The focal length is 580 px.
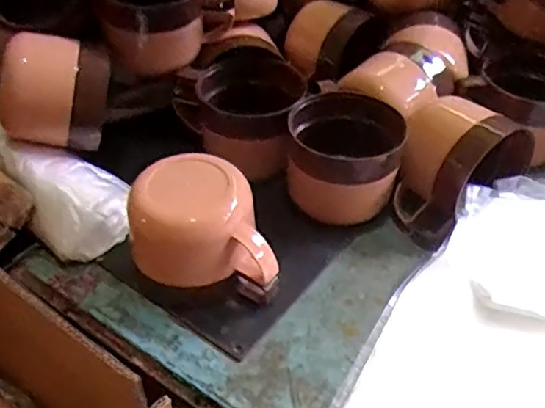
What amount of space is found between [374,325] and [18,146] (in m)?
0.37

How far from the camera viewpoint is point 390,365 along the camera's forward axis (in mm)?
459

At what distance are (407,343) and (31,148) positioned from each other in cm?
38.9

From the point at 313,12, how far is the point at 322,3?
0.02 metres

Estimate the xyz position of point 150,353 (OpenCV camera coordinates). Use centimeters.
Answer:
(-9.7, 11.9, 45.9)

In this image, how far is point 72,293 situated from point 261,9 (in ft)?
1.12

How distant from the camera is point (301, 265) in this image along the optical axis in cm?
51.9

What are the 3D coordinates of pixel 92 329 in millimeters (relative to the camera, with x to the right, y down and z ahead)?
(-153, 107, 489)

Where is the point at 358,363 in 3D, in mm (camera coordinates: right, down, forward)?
(68, 127, 458)

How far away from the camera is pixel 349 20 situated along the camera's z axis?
626 mm

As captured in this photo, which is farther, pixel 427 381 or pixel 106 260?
pixel 106 260

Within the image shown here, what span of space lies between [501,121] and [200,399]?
34.8 cm

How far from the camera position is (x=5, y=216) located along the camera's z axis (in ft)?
1.66

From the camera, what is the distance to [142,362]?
471 millimetres

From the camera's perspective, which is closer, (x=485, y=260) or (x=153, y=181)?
(x=153, y=181)

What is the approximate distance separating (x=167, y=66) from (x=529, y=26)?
0.40 metres

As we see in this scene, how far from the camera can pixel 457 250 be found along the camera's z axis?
1.701ft

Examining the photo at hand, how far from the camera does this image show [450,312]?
49.6 cm

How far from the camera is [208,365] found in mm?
459

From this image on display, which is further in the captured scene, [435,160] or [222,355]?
[435,160]

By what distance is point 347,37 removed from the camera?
62.9 cm
